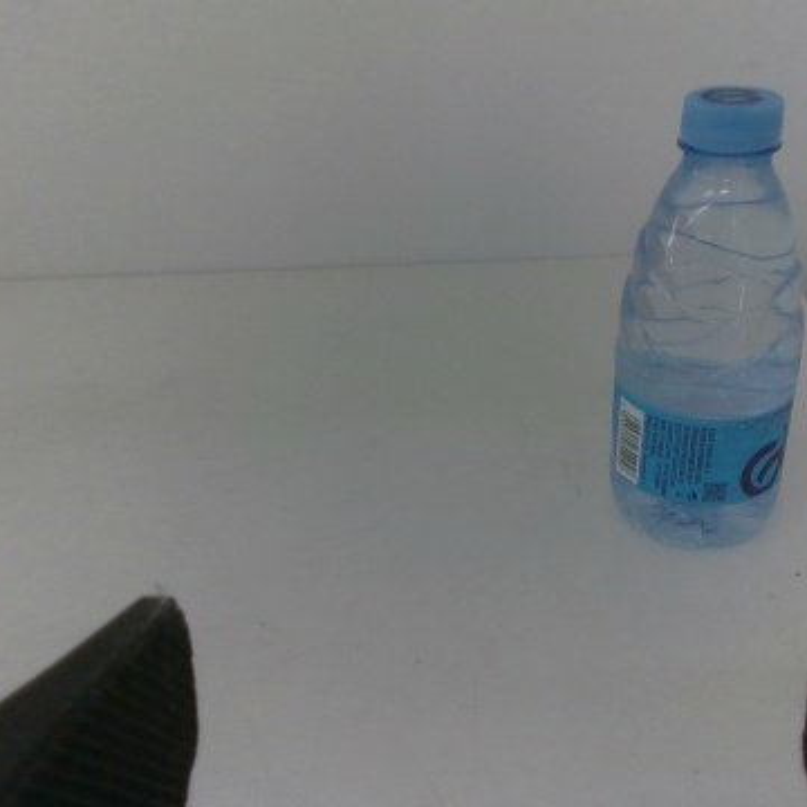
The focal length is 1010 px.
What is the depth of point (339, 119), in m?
0.587
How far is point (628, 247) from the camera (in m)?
0.638
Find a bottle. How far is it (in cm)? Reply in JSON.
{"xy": [709, 326], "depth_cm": 34.4}
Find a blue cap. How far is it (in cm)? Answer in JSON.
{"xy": [729, 113], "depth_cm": 30.9}
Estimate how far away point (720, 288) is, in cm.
33.8
